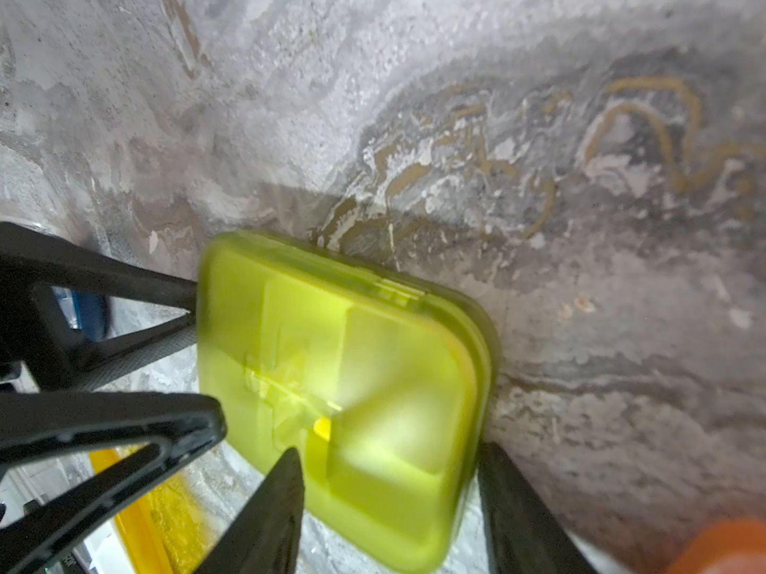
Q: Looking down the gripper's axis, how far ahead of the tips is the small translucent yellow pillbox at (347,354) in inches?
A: 0.3 in
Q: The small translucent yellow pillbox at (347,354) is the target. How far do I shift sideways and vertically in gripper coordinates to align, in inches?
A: Left 0.5 in, up 1.1 in
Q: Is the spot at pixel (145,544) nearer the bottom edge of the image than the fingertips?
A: Yep
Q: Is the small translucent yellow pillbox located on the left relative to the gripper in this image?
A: Yep
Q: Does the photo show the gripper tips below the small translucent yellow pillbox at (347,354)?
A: Yep
